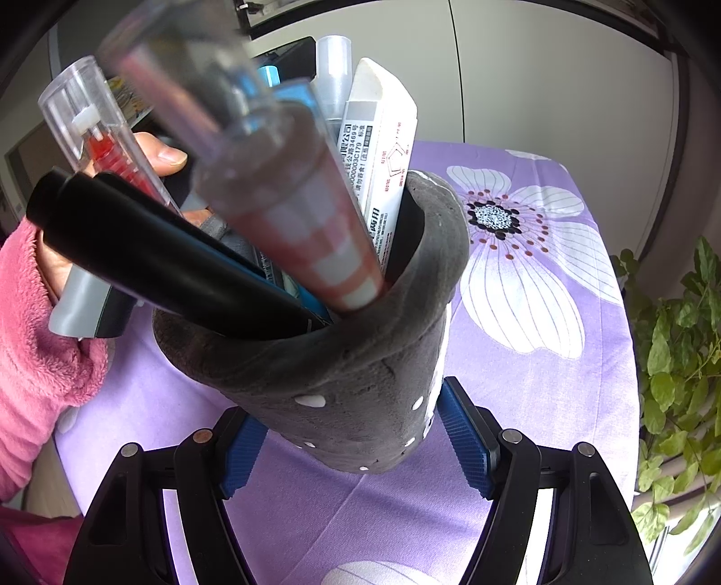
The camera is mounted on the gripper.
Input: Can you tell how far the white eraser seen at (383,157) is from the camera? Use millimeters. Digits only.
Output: 50
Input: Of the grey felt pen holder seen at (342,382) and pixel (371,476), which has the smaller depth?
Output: grey felt pen holder seen at (342,382)
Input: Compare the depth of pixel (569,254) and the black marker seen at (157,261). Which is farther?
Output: pixel (569,254)
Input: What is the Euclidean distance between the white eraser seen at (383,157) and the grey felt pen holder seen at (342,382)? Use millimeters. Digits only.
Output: 43
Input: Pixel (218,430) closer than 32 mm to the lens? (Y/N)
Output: N
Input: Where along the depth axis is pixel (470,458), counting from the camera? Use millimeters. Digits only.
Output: 74
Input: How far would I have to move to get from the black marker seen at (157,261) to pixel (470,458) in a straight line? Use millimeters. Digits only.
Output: 93
